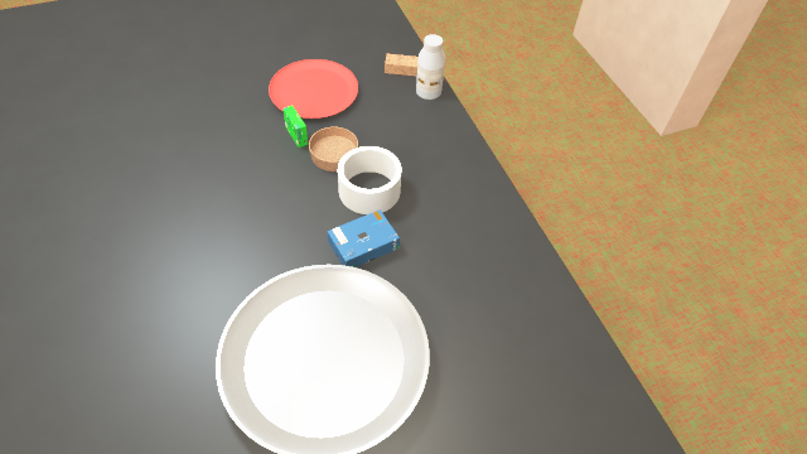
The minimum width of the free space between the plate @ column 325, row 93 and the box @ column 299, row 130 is 0.3 inches.
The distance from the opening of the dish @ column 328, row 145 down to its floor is 0.7 inches.
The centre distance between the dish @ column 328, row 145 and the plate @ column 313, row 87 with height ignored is 5.9 inches.
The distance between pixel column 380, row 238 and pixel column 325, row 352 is 6.9 inches.
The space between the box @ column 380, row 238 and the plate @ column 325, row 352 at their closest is 0.2 inches.
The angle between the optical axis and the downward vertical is 37°.
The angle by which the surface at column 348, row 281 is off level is 33°.
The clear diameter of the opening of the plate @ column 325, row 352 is 9.7 inches.
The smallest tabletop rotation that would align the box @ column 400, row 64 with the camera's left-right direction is 6°.
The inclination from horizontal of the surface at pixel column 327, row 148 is 0°.
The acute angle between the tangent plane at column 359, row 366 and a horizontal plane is 0°.
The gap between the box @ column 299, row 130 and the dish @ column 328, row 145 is 0.4 inches.
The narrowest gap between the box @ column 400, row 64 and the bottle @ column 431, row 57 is 0.6 inches.
